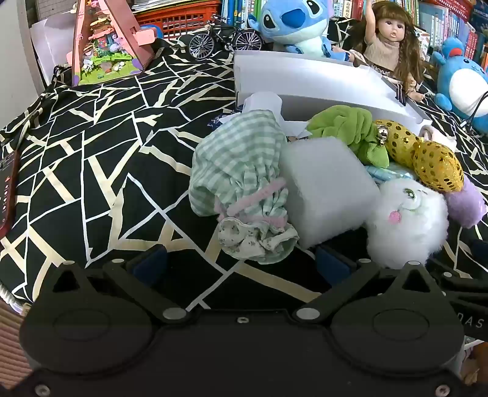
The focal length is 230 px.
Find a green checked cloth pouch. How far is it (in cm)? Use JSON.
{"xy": [236, 182], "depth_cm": 13.3}
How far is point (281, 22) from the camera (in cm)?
34.4
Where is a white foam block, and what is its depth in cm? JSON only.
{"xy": [332, 196], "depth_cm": 12.8}
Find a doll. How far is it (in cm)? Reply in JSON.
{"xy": [385, 38], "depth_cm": 35.1}
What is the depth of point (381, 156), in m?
0.18
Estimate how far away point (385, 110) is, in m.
0.24
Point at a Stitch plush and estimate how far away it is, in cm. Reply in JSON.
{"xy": [295, 25], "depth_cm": 34.0}
